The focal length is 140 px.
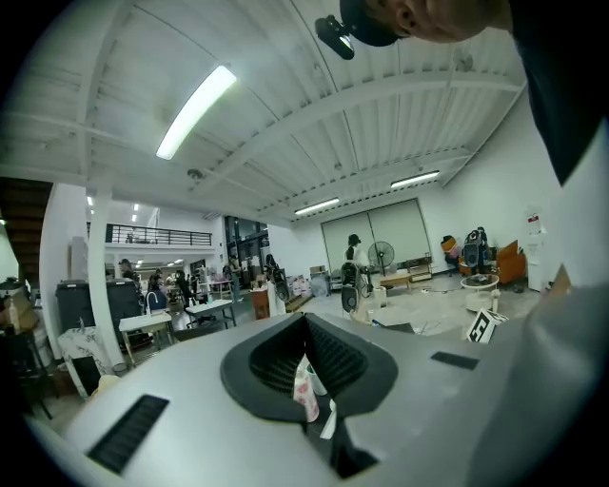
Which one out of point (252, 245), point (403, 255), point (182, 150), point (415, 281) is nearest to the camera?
point (182, 150)

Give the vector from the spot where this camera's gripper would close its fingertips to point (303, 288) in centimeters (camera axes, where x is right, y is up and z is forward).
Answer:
(-2.8, -148.1, 463.9)

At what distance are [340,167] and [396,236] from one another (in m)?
3.151

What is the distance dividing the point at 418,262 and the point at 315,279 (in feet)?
11.145

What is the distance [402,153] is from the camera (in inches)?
87.30

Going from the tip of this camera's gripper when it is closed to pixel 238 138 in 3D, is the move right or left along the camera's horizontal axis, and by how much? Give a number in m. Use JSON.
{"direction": "left", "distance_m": 0.850}

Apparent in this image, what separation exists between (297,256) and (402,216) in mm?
3888

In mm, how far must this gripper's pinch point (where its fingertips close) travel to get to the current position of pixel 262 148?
1996

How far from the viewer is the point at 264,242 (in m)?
5.083

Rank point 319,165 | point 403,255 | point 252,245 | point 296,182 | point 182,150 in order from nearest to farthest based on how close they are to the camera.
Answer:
point 182,150, point 319,165, point 296,182, point 403,255, point 252,245

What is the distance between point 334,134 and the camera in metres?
1.739

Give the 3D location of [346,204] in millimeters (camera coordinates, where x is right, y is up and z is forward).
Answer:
(1482, 1327, 4744)

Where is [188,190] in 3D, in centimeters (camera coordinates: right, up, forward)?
(-220.0, 101.6, 224.4)

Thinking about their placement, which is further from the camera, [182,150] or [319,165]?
[319,165]

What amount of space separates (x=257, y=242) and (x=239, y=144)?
3.805 meters

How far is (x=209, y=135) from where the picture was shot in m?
1.333

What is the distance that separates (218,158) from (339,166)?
6.957ft

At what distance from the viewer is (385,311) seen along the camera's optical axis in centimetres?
249.6

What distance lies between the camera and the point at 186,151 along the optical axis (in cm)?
143.0

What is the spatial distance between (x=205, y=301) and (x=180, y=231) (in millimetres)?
3808

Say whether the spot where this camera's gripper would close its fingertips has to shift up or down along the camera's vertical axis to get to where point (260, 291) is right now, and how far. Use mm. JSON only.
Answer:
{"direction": "down", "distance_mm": 1075}

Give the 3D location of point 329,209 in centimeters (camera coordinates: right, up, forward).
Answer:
(91.3, 118.8, 493.0)

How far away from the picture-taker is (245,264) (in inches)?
206.58

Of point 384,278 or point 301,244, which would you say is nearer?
point 384,278

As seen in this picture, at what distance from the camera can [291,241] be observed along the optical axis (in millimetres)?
5308

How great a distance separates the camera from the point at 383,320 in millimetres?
2182

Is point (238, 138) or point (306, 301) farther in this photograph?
point (306, 301)
